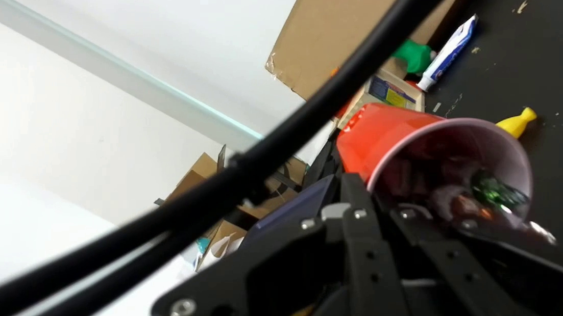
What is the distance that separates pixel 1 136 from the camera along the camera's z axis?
166.8cm

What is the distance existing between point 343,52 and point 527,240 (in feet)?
3.179

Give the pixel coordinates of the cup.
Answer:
(387, 128)

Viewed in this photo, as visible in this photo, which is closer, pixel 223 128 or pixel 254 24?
pixel 254 24

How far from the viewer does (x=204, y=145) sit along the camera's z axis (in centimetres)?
169.3

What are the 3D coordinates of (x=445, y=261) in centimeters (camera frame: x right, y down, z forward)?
(4.1, 2.6, 9.4)

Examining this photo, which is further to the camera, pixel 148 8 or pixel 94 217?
pixel 94 217

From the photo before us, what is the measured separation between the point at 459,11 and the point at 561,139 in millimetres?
574

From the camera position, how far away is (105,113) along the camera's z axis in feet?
5.443

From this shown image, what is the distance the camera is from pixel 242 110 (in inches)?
68.12

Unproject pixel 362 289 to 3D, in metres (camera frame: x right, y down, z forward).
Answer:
(0.018, 0.030, 0.084)

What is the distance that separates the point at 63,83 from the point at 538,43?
1.723 metres

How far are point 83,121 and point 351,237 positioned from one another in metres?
1.796

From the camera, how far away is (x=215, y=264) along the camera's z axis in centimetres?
10.2

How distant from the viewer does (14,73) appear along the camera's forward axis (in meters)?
1.625

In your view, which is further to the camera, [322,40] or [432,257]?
[322,40]

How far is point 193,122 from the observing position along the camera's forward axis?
1.696 metres

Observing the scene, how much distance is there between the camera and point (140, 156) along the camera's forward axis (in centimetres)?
169.3
